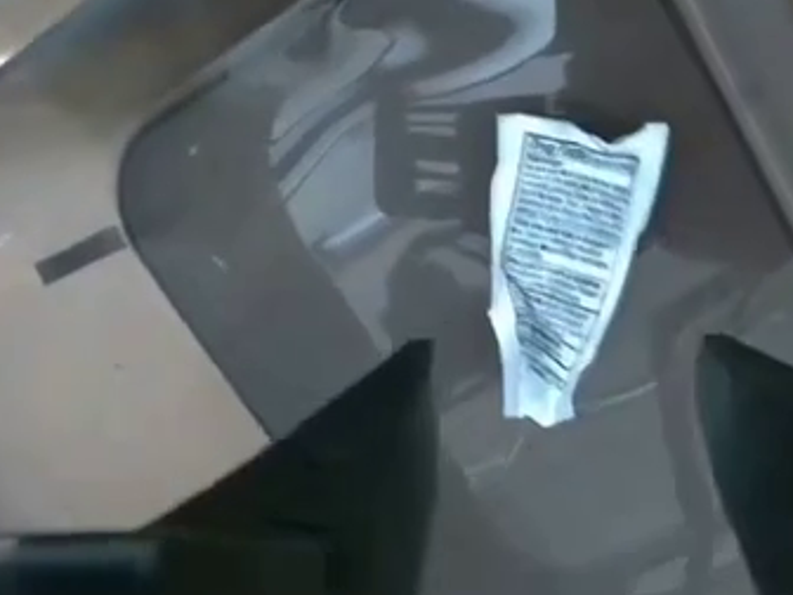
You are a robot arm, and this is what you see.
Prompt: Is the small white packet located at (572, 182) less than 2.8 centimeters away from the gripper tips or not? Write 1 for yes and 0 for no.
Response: 0

